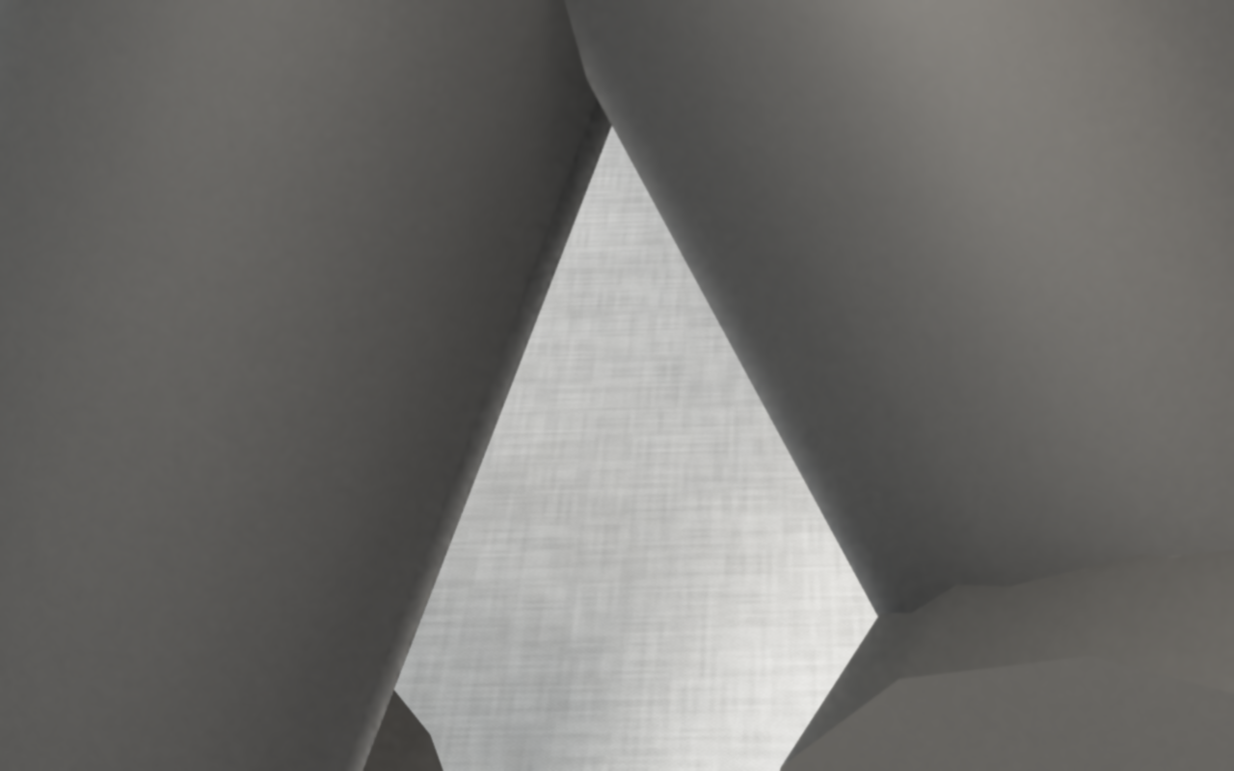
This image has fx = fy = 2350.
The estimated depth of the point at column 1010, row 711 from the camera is 23.9 cm.
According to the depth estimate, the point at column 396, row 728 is 36.8 cm from the camera.
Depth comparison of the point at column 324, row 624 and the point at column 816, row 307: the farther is the point at column 324, row 624.
